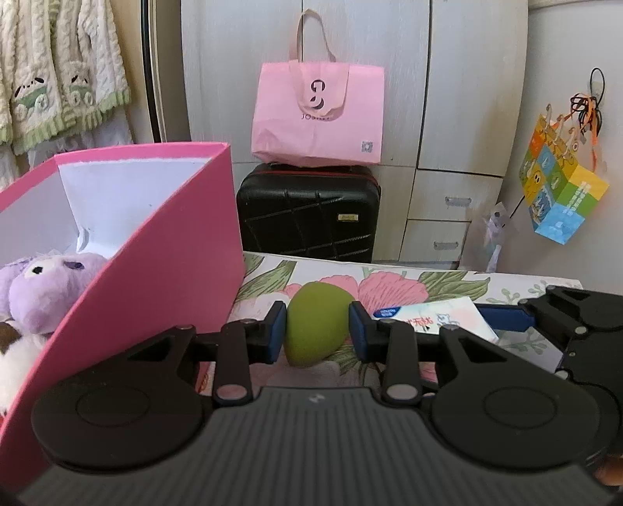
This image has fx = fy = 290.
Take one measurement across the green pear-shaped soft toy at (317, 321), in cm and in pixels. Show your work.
Actual size: about 4.8 cm
Opposite edges: (310, 365), (324, 283)
Size in pixels = sqrt((324 - 310)^2 + (365 - 283)^2) = 83 px
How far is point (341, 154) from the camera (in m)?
0.667
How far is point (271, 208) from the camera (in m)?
0.688
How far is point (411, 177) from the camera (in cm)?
87.1
